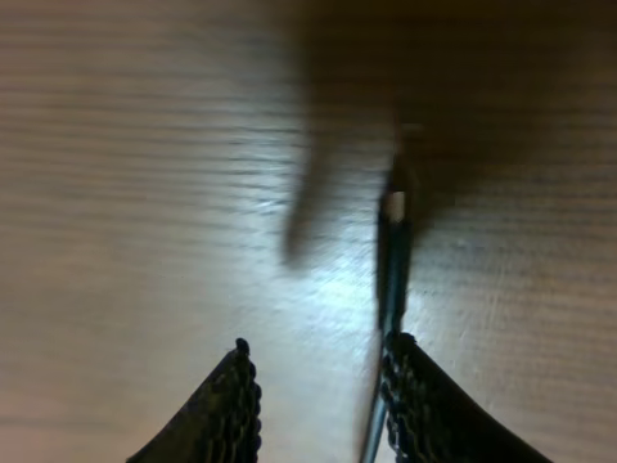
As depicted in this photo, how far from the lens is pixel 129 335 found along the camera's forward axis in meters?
0.141

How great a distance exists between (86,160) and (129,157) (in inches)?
0.51

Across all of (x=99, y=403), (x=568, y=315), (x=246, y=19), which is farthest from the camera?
(x=99, y=403)

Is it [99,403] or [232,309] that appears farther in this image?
[99,403]

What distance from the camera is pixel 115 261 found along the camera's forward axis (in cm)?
12.7

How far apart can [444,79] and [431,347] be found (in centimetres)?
7.5

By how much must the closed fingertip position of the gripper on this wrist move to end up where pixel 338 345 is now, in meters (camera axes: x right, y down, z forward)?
(0.010, 0.000, 0.033)

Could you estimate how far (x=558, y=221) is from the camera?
0.099 metres

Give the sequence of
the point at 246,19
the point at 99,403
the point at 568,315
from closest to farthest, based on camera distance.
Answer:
the point at 246,19 < the point at 568,315 < the point at 99,403

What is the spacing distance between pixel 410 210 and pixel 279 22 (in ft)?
0.172

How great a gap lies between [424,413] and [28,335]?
0.147m

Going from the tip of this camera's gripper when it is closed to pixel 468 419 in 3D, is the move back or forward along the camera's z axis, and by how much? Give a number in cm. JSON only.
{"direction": "back", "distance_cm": 3.1}

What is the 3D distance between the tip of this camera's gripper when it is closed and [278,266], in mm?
34

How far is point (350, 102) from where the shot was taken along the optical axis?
0.307 ft

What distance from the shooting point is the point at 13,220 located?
0.415 feet

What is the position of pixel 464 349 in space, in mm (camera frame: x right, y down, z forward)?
(45, 34, 121)

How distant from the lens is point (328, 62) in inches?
3.56

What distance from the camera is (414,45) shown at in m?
0.086

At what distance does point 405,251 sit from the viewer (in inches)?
4.28

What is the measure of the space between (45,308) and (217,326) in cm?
6.3

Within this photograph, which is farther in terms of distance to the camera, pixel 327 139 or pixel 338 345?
pixel 338 345

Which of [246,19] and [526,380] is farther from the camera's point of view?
[526,380]

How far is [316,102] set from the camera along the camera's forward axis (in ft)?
0.311

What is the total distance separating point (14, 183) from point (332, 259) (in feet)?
0.309

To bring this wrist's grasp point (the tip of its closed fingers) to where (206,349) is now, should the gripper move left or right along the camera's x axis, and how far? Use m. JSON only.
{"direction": "left", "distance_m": 0.033}

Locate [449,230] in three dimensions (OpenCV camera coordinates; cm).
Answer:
(3.5, 0.0, 10.4)

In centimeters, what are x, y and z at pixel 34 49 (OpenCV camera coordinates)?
(-6.7, -4.4, 10.0)
